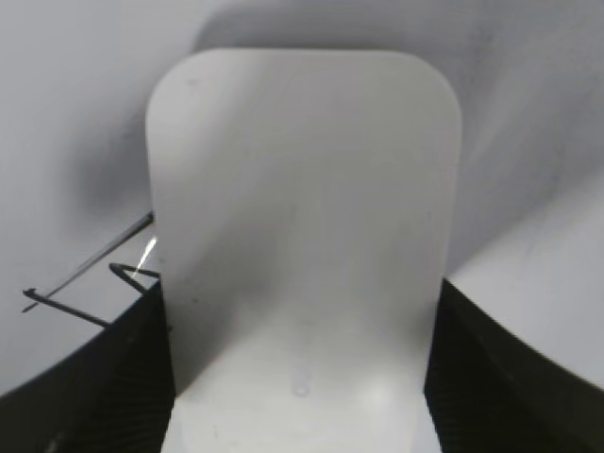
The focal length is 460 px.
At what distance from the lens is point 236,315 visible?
0.335 ft

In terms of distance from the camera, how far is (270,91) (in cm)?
8.6

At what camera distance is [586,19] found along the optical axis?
0.12m

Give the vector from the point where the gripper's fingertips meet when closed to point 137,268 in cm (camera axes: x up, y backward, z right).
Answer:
(0.7, -2.5, -5.1)

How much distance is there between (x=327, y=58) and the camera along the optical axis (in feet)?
0.28

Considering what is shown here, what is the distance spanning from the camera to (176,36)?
0.391 ft

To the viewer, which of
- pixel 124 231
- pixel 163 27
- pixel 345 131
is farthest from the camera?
pixel 124 231

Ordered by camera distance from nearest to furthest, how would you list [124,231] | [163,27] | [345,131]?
1. [345,131]
2. [163,27]
3. [124,231]

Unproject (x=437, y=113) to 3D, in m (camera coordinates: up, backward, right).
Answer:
(0.018, -0.089, 0.026)

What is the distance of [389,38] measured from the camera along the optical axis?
0.12 metres

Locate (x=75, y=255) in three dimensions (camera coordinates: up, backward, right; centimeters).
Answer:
(-1.4, -14.5, -7.1)

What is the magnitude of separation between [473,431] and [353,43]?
9.3 cm

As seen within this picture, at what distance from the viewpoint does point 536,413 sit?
0.216ft

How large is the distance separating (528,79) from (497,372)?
0.08 meters

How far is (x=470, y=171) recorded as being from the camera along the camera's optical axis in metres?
0.13

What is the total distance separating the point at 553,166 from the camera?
133mm

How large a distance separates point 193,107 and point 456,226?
0.294ft

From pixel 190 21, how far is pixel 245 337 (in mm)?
79

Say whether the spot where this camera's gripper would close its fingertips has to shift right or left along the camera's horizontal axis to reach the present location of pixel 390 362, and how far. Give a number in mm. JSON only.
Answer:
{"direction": "right", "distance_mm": 21}

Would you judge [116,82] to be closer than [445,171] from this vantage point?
No

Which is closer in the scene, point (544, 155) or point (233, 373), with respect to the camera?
point (233, 373)

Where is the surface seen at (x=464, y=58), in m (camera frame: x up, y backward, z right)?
(0.039, -0.122, 0.042)

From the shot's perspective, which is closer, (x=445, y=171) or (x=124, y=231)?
(x=445, y=171)

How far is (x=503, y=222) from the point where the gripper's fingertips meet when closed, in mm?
68

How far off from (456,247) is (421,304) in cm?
4.7

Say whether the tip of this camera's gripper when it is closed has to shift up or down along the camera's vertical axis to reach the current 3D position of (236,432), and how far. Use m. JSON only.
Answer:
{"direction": "down", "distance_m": 0.030}

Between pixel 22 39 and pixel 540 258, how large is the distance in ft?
0.52
